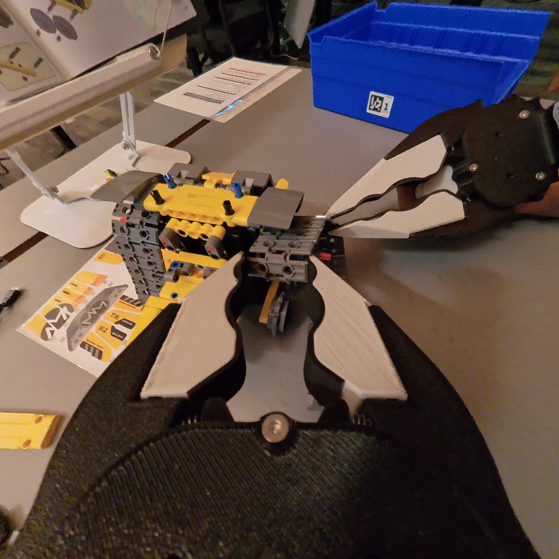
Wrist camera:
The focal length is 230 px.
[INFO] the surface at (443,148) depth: 17 cm
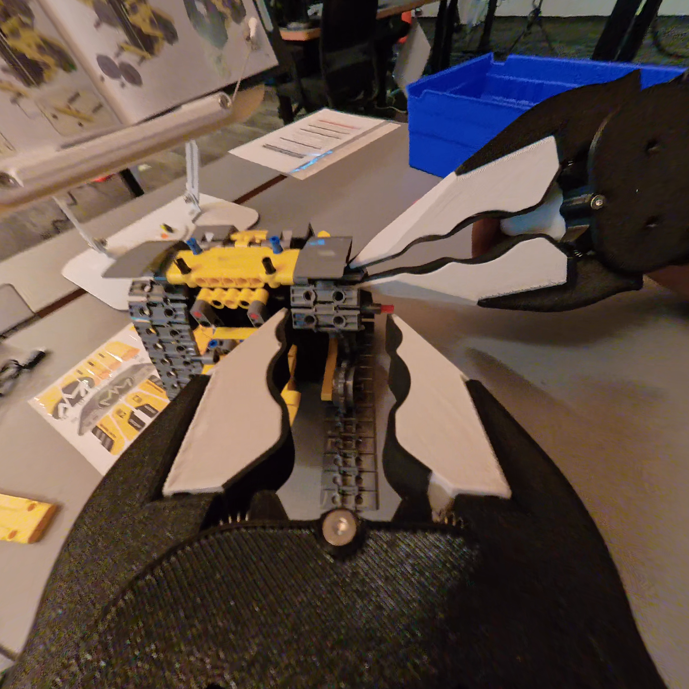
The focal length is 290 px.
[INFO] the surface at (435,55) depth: 313 cm
